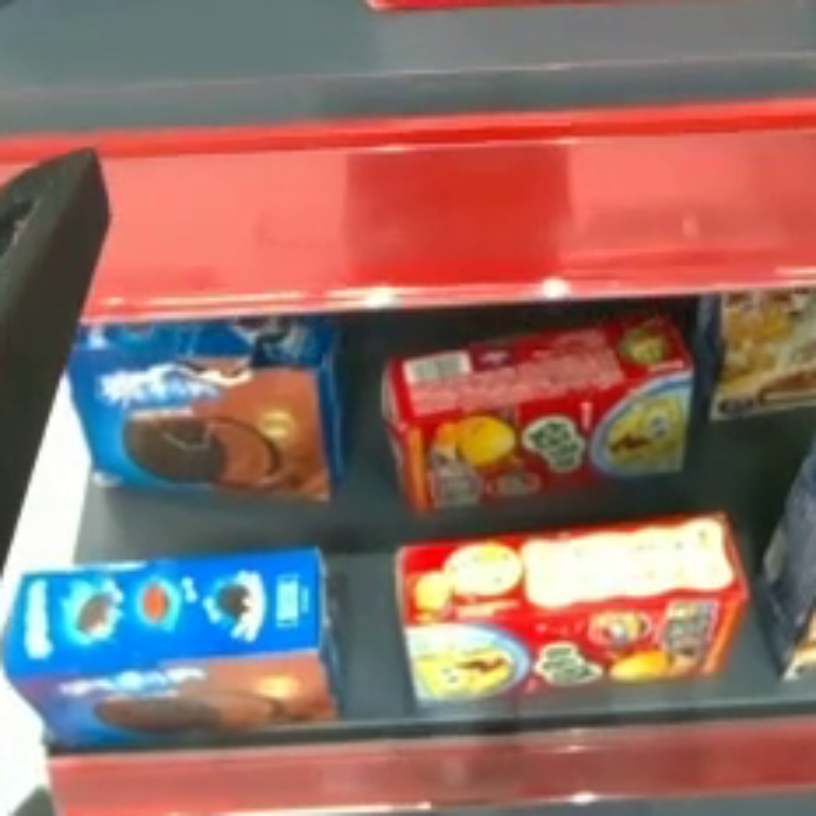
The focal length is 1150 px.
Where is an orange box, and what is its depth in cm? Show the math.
Pixel: (586, 604)
Edge pixels: (408, 626), (746, 592)
Apparent span = √((746 − 408)² + (626 − 592)²) = 340 px
Physical span ≈ 14.0 cm
Depth = focal length × physical span / apparent span = 1150 × 14.0 / 340 = 47.4 cm
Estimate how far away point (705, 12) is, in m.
0.235
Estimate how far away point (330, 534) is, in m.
0.570
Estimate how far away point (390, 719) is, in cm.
51.1
